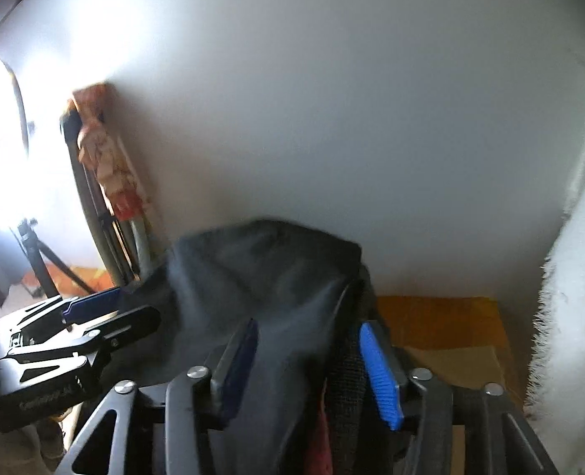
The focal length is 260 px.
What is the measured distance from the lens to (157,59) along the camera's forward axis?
0.182 m

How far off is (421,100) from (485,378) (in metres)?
0.306

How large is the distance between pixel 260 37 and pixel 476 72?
0.177m

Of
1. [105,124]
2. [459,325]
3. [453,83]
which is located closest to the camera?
[453,83]

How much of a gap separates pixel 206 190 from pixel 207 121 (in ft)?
0.261

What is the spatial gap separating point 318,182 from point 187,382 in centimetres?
21.3

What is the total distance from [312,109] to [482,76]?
153 mm

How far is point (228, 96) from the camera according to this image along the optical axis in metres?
0.203

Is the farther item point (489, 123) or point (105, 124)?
point (105, 124)

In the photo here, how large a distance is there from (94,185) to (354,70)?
285 mm

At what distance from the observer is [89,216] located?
0.753ft

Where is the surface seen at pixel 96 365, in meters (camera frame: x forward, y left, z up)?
(0.108, 0.120, -0.073)

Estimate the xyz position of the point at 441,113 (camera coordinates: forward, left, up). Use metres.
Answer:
(0.173, -0.123, 0.108)

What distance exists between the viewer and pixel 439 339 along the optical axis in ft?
0.893

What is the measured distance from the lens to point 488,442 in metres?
0.035

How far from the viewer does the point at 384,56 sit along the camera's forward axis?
0.510 feet

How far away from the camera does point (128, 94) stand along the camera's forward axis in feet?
0.678

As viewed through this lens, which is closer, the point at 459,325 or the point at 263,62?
the point at 263,62

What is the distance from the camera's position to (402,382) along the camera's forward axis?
65mm

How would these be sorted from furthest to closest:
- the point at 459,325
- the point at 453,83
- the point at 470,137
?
1. the point at 459,325
2. the point at 470,137
3. the point at 453,83

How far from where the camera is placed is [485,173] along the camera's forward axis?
0.195 m

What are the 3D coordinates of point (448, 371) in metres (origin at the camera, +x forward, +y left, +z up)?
(0.232, -0.181, -0.154)
